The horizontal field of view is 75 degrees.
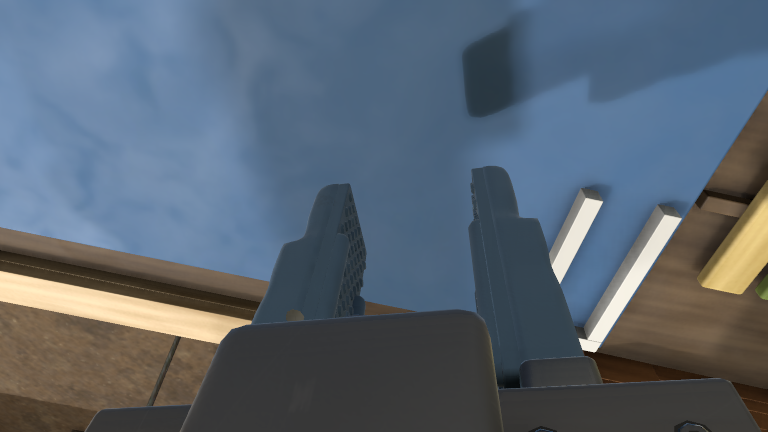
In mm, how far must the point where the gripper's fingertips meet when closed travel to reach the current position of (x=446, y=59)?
73

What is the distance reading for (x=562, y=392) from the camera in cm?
6.9

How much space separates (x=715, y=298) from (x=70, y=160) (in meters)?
0.34

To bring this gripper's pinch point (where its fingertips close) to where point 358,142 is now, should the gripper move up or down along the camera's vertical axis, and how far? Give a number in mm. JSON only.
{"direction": "up", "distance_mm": 31}

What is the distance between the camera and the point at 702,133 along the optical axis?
8.04 inches

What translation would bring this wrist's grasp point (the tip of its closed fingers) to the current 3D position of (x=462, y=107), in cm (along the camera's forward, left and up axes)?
(4.9, -2.3, 4.4)

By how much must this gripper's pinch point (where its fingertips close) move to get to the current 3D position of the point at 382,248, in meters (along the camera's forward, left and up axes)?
(0.093, 0.011, -0.017)

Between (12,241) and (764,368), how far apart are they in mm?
454

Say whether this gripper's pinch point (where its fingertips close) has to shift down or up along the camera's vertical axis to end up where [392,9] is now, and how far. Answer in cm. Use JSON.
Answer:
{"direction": "up", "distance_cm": 7.7}

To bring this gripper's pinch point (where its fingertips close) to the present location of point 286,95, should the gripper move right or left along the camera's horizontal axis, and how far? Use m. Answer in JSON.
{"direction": "left", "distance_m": 0.051}

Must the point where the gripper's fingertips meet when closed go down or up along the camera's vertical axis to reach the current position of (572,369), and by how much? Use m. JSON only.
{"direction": "down", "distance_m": 0.026}

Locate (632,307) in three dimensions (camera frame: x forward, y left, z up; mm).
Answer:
(282, -140, -52)

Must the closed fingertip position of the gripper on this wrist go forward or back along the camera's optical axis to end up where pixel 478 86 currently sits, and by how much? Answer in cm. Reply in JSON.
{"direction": "forward", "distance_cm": 4.3}

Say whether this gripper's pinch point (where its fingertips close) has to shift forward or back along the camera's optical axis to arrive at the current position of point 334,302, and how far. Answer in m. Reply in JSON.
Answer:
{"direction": "back", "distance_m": 0.047}

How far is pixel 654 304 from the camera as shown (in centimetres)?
27.9

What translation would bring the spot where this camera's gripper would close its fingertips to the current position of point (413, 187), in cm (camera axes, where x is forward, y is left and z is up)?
(7.2, -0.4, 1.2)

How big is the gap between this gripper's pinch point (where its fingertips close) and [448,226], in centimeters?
8.5

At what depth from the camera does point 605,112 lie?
20.3cm

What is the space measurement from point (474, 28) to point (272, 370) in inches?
6.65

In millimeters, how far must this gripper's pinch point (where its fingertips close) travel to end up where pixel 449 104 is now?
69
